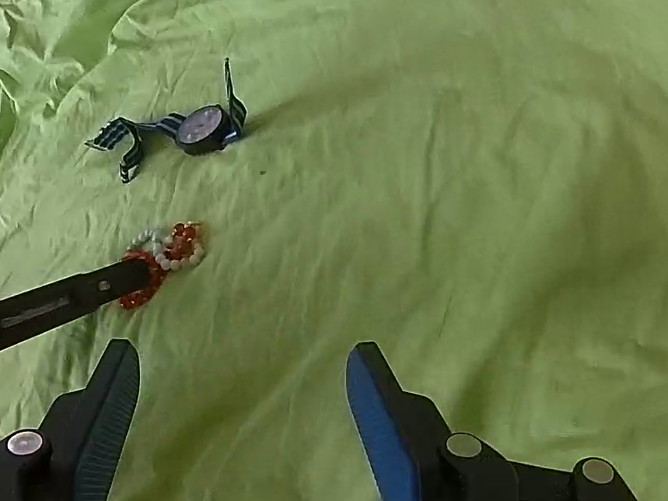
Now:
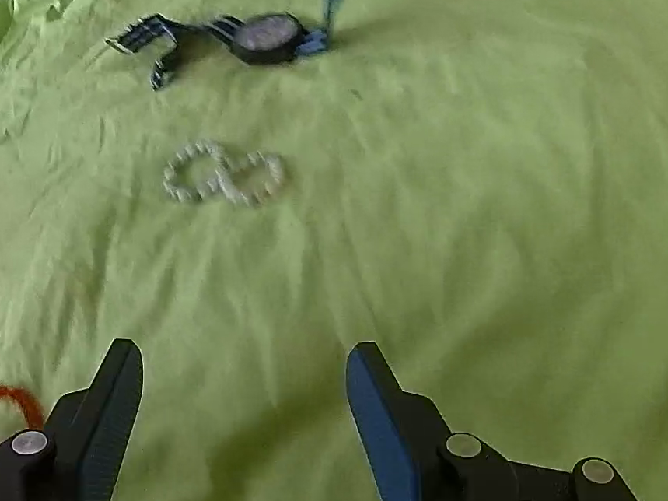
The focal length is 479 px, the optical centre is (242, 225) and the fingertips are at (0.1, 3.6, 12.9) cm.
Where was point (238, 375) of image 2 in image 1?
[174, 398]
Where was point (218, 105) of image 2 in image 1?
[166, 194]
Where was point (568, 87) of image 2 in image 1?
[415, 142]
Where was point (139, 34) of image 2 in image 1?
[110, 134]
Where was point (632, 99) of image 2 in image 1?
[472, 140]
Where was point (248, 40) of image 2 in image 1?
[187, 134]
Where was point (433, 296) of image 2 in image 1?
[300, 327]
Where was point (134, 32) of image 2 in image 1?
[105, 133]
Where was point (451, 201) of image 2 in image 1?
[317, 253]
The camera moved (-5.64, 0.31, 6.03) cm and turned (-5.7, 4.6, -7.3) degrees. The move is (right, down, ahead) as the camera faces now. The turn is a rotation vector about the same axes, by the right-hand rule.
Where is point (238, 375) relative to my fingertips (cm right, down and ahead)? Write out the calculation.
In image 1: (174, 398)
Lens distortion: small
With the camera's turn undone = (174, 398) rotated by (5.7, -4.6, 7.3) degrees = (119, 336)
Disparity in x = 119 - 238 = -119 px
Pixels from centre = 119 - 242 = -123 px
Depth = (focal length × move right - pixels from centre × move ahead) / disparity = (479 × (-5.64) - (-123) × 6.03) / (-119) = (-2701.56 - (-741.69)) / (-119) = -1959.87 / (-119) = 16.5 cm
Right of the camera ≈ -0.1 cm
Down from the camera ≈ 5.4 cm
From the fingertips = (right, down, depth) - fingertips = (-0.1, 5.4, 16.5) - (0.1, 3.6, 12.9) = (-0.2, 1.8, 3.6) cm
If I closed now, would that point be between the fingertips? no
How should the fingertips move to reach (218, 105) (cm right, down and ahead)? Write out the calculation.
In image 1: (166, 194)
Lens distortion: small
With the camera's turn undone = (166, 194) rotated by (5.7, -4.6, 7.3) degrees = (133, 133)
Disparity in x = 133 - 218 = -85 px
Pixels from centre = 133 - 242 = -109 px
Depth = (focal length × move right - pixels from centre × move ahead) / disparity = (479 × (-5.64) - (-109) × 6.03) / (-85) = (-2701.56 - (-657.27)) / (-85) = -2044.29 / (-85) = 24.1 cm
Right of the camera ≈ -1.2 cm
Down from the camera ≈ -6.2 cm
From the fingertips = (right, down, depth) - fingertips = (-1.2, -6.2, 24.1) - (0.1, 3.6, 12.9) = (-1.3, -9.8, 11.2) cm
If I closed now, would that point be between the fingertips? no
